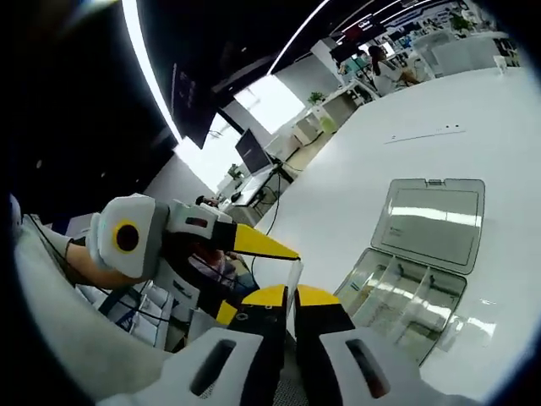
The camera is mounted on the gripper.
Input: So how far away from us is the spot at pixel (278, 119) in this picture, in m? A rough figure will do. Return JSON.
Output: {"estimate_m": 4.55}
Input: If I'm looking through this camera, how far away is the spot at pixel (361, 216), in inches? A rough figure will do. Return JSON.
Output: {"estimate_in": 15}
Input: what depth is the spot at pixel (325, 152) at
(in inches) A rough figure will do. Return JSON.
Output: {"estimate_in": 34}
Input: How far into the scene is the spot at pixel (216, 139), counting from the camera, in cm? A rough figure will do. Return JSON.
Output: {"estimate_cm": 386}
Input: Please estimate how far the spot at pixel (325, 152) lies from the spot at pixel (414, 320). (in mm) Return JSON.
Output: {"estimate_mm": 828}
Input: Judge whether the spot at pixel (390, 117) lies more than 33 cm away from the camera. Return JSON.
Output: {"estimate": true}
